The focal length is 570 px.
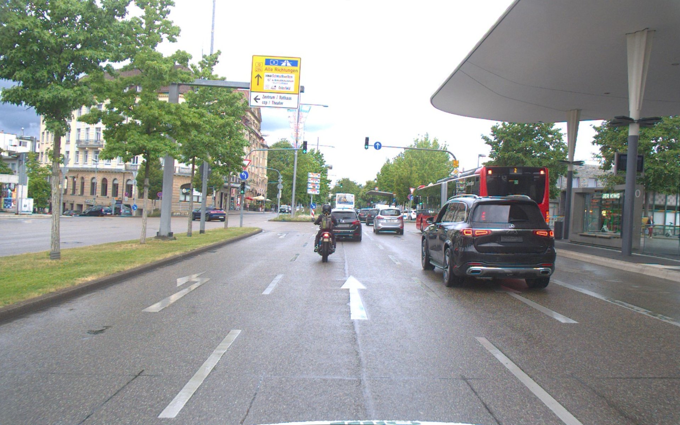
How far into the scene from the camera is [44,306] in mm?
8224

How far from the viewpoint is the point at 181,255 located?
15.8 m

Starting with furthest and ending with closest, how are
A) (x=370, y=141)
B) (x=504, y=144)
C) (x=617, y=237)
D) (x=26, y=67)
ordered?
(x=504, y=144)
(x=370, y=141)
(x=617, y=237)
(x=26, y=67)

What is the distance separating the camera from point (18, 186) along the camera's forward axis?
2008 inches

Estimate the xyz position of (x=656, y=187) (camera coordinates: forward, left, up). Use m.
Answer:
(45.81, -24.90, 1.65)

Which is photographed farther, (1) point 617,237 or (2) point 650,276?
(1) point 617,237

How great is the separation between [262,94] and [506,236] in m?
13.6

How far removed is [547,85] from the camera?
87.7 feet

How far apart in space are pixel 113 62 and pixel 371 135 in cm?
2971

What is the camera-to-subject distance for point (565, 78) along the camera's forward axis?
2516cm

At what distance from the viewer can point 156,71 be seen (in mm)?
17406

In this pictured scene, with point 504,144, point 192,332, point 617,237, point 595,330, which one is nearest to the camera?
point 192,332

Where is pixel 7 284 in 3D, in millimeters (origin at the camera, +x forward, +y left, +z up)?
(9742, 5756, -1231)

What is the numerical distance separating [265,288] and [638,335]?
6.34 meters

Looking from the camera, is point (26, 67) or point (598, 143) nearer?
point (26, 67)

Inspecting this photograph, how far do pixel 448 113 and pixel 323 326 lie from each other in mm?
32471

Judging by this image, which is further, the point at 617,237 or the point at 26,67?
the point at 617,237

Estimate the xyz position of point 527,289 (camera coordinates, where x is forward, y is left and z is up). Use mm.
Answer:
(11308, -3602, -1522)

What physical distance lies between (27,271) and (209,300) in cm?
489

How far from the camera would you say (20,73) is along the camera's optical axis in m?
13.4

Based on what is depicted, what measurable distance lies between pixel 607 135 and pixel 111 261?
4535 centimetres

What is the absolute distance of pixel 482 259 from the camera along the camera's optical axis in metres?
10.4

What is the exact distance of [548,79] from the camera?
1007 inches
